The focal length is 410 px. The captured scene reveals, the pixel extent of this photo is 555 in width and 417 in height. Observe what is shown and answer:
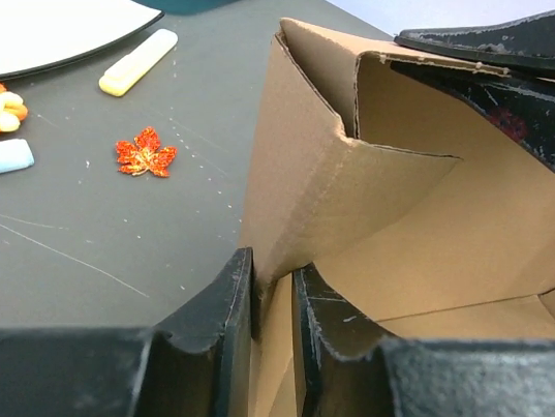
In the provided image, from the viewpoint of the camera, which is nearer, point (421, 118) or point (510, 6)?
point (421, 118)

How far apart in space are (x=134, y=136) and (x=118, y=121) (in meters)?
0.022

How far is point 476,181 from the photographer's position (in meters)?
0.196

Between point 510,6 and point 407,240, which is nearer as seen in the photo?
point 407,240

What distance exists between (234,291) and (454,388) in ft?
0.250

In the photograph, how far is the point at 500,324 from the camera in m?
0.296

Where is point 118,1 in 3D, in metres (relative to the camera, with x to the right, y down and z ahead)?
(-0.170, -0.221, 0.424)

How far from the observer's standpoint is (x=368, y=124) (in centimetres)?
15.5

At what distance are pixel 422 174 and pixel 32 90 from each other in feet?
1.116

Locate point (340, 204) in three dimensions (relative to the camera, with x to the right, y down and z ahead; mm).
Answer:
(16, -1, 106)

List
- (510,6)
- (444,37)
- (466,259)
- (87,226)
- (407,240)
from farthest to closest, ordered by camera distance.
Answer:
(510,6)
(87,226)
(466,259)
(407,240)
(444,37)

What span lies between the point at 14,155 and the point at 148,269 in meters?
0.125

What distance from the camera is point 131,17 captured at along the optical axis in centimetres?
40.7

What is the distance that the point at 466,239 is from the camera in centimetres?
23.0

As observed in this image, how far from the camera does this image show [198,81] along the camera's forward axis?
40.0 cm

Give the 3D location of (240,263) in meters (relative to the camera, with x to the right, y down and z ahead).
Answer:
(-0.012, 0.017, 0.129)

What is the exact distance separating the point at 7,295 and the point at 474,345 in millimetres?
259

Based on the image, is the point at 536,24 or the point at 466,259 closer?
the point at 536,24

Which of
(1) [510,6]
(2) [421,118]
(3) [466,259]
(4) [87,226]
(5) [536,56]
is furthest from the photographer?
(1) [510,6]

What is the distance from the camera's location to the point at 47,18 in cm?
37.9

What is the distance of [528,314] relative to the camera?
309 millimetres

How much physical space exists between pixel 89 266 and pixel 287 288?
17.7 centimetres

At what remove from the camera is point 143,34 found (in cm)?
42.3
